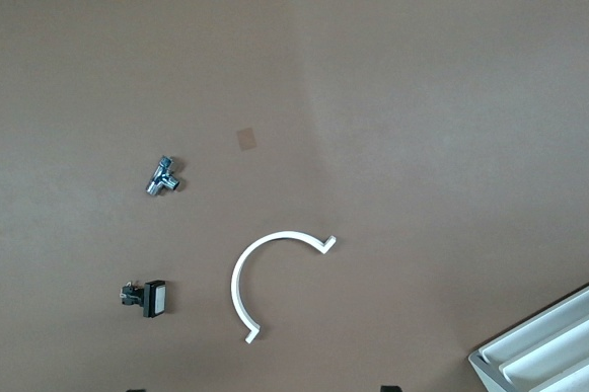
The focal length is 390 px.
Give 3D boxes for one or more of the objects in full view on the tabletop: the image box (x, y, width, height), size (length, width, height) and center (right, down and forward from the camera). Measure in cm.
white curved plastic part: [231, 231, 106, 112], [19.3, 9.1, 2.4], [-3.7, 10.9, 56.0] cm
black connector part: [120, 280, 46, 38], [6.4, 5.2, 3.0], [-22.0, 14.8, 55.7] cm

